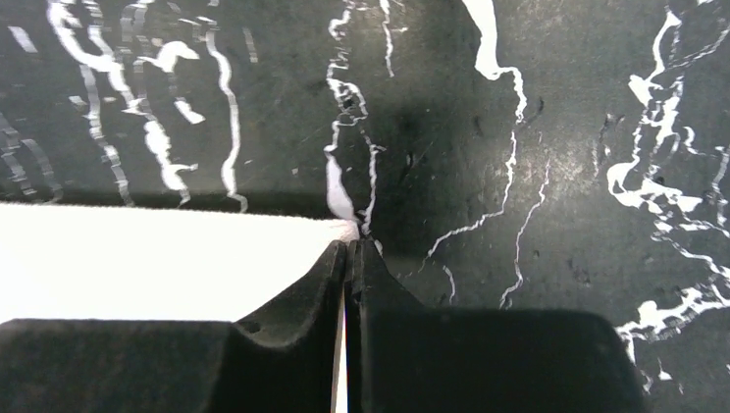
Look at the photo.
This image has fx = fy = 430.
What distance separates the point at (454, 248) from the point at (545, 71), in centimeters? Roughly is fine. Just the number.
7
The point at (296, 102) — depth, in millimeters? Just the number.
150
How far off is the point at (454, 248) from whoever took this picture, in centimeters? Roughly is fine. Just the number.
16
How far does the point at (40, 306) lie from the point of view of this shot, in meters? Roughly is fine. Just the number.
0.21
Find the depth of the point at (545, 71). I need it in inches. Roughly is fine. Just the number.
5
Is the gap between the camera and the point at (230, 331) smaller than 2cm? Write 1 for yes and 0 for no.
0
